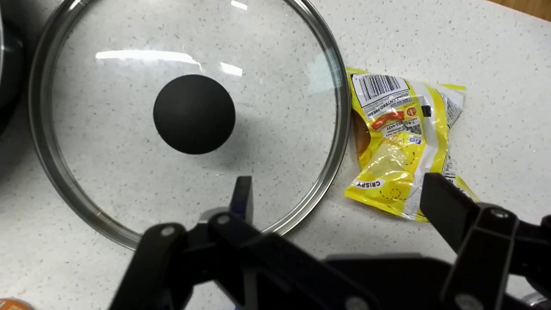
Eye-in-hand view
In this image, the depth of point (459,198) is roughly 13 cm.
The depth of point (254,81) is 30 cm.
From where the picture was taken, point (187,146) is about 23 cm away.
